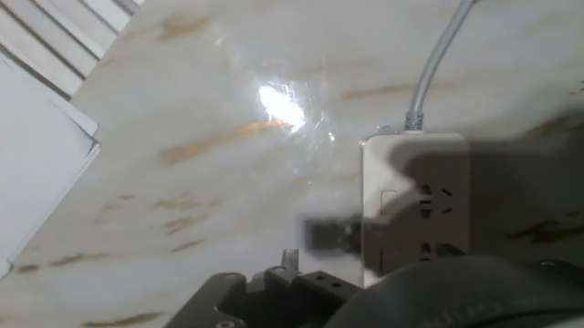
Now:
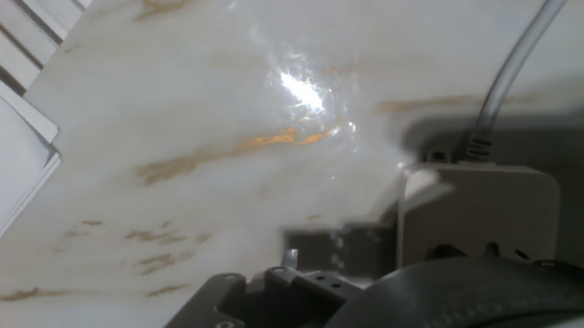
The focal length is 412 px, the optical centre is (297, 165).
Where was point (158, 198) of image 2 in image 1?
[178, 174]
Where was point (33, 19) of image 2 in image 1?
[77, 42]
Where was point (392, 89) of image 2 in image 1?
[351, 83]
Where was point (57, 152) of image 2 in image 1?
[97, 143]
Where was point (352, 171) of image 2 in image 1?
[325, 145]
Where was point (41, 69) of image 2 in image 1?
[84, 80]
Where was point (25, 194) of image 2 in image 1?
[72, 177]
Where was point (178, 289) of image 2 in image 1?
[197, 244]
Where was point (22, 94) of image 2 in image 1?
[69, 100]
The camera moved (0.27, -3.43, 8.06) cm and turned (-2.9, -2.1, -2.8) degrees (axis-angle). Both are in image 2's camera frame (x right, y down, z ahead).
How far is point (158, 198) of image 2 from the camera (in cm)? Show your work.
Same point in image 1: (178, 174)
Lens distortion: small
Without the rotation = (178, 174) rotated by (2.9, 2.1, 2.8) degrees = (194, 148)
Parallax in y = 148 − 198 = -50 px
Pixels from centre = 148 − 165 = -17 px
Depth = (focal length × move down − pixels from centre × move ahead) ÷ parallax = (412 × (-3.43) − (-17) × 8.06) ÷ (-50) = (-1413.16 − (-137.02)) ÷ (-50) = -1276.14 ÷ (-50) = 25.5 cm
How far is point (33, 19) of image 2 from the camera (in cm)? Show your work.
Same point in image 1: (77, 42)
Lens distortion: small
Without the rotation = (77, 42) rotated by (2.9, 2.1, 2.8) degrees = (99, 11)
Parallax in x = 99 − 33 = 66 px
Pixels from centre = 99 − 297 = -198 px
Depth = (focal length × move right − pixels from centre × move ahead) ÷ parallax = (412 × 0.27 − (-198) × 8.06) ÷ 66 = (111.24 − (-1595.88)) ÷ 66 = 1707.12 ÷ 66 = 25.9 cm
